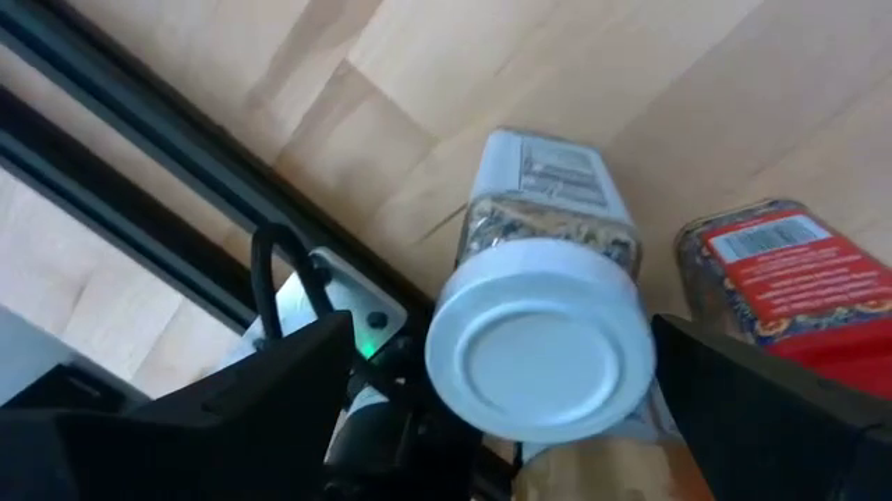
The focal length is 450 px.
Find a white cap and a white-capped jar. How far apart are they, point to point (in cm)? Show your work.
White cap: pixel (612, 404), depth ≈ 8.7 cm
White-capped jar: pixel (541, 347), depth ≈ 8.3 cm
Difference in the image plane ≈ 1.9 cm
Depth difference = 8.7 − 8.3 = 0.4 cm
Straight-line distance = √(difference in the image plane² + depth difference²) = √(1.9² + 0.4²) = 1.9 cm
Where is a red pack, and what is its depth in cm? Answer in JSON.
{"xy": [788, 272], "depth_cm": 13.3}
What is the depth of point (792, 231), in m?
0.148
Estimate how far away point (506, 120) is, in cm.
17.2
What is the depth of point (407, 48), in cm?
16.5
